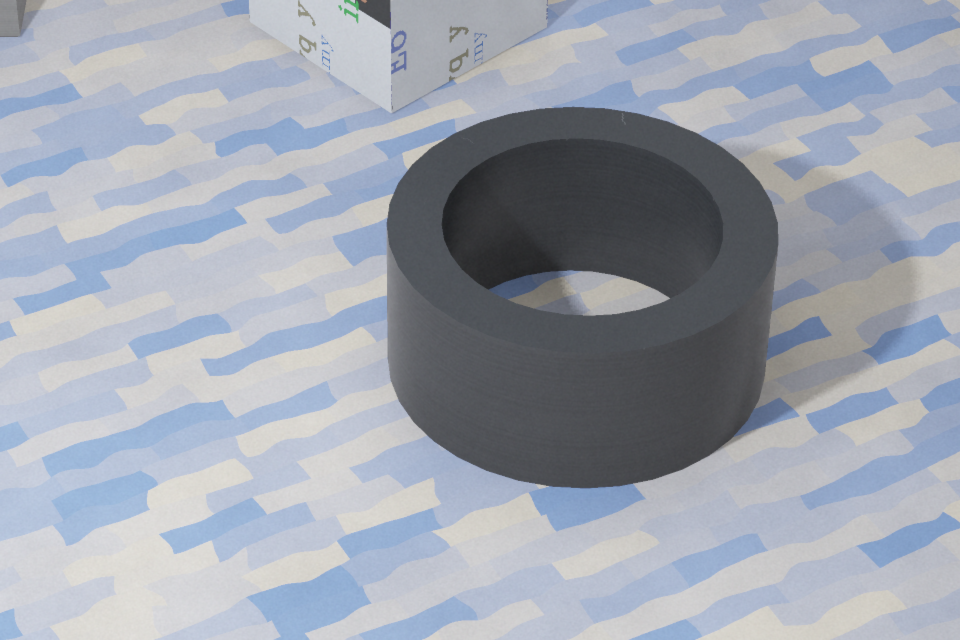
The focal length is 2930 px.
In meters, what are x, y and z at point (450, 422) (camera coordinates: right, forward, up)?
(-0.008, 0.783, -0.027)

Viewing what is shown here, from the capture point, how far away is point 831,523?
77.2 centimetres

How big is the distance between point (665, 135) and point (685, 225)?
0.085 ft

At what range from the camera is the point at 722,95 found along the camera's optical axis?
91.5 cm

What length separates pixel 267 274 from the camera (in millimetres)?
846

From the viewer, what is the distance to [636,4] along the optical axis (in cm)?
95.2

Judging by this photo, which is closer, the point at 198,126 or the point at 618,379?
the point at 618,379

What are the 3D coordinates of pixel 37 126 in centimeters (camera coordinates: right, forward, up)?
(-13.6, 89.8, 5.9)

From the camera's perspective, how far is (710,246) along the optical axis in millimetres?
808

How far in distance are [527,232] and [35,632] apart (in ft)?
0.625

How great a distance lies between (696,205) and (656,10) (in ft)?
0.511

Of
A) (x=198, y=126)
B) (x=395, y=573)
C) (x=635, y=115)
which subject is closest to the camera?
(x=395, y=573)

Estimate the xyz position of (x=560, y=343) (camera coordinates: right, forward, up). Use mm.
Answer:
(21, 752, -6)

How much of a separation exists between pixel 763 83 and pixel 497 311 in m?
0.194

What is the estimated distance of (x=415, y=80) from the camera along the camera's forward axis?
2.968 feet

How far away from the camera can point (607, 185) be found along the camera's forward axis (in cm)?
82.7

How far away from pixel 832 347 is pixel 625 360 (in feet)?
0.315

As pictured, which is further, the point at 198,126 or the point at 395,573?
the point at 198,126

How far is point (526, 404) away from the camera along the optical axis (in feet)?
2.506

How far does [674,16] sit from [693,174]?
153 millimetres

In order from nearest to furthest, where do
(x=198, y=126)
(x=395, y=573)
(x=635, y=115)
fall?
(x=395, y=573)
(x=635, y=115)
(x=198, y=126)

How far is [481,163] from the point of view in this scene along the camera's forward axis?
0.809 metres
